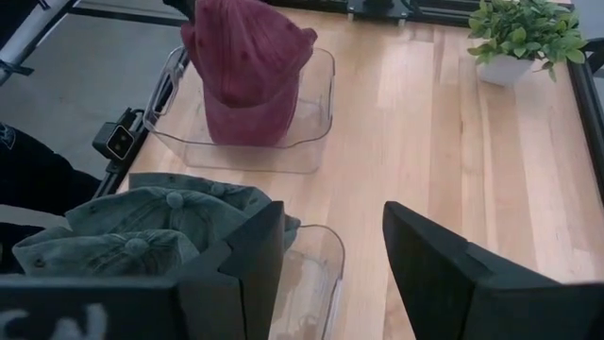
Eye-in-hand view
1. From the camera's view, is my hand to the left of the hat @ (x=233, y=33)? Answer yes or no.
no
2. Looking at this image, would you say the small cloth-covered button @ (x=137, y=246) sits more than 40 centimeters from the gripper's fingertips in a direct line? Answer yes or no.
no
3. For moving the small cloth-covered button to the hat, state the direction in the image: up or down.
up
